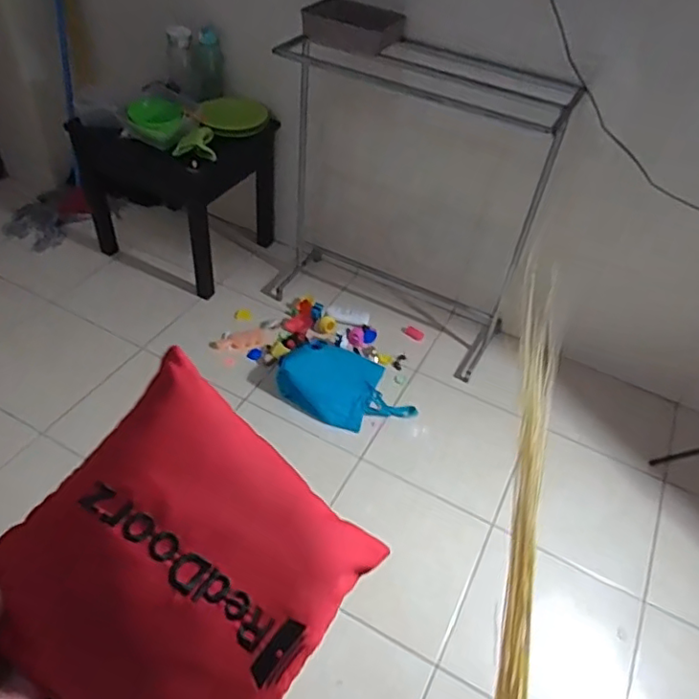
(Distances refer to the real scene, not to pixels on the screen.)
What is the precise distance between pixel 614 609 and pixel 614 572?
8.8 cm

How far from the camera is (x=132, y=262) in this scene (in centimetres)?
216.0

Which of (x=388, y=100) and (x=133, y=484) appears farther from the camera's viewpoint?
(x=388, y=100)

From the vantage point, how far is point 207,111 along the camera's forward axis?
71.66 inches

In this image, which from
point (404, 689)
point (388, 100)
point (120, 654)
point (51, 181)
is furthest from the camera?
point (51, 181)

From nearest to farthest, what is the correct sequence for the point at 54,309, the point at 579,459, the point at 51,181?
the point at 579,459
the point at 54,309
the point at 51,181

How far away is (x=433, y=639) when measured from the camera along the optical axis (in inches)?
51.97

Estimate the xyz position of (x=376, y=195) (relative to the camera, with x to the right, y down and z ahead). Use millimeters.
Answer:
(96, -540, 2050)

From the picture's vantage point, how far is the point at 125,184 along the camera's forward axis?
223.4 cm

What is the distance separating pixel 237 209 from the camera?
2043 mm

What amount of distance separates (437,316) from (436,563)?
0.92m

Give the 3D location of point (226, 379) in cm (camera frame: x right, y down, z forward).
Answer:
(-38.0, 9.3, 180.1)

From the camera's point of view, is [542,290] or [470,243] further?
[470,243]

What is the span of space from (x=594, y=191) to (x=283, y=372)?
3.471 ft

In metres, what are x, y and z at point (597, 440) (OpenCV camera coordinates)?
(0.741, 0.274, 1.749)

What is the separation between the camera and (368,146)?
195.1 cm

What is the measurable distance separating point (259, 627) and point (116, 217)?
2.18 meters

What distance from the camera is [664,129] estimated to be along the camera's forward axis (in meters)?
1.53

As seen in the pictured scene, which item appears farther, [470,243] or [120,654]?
[470,243]

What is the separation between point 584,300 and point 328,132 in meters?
0.98

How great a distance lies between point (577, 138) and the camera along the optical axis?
162.8cm

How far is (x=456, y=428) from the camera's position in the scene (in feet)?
5.70

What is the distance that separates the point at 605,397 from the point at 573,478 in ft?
1.30
